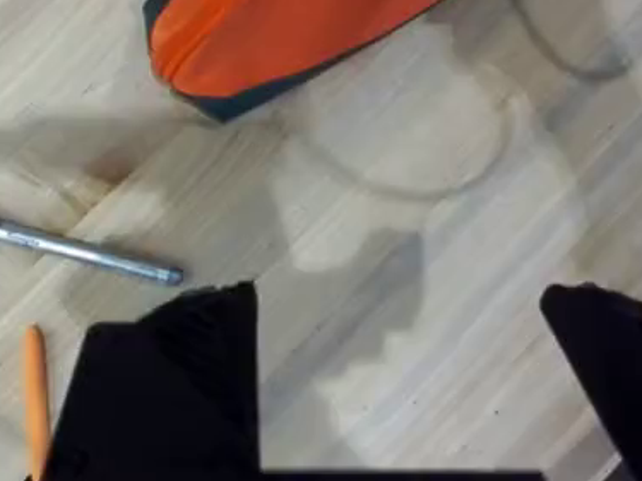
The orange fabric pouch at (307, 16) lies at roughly 0.280 m from the camera.
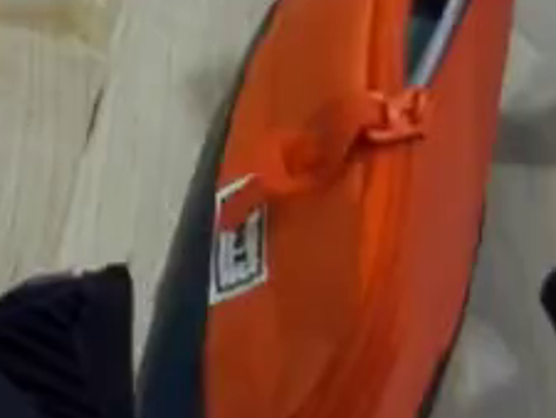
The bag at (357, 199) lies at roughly 0.212 m from the camera.
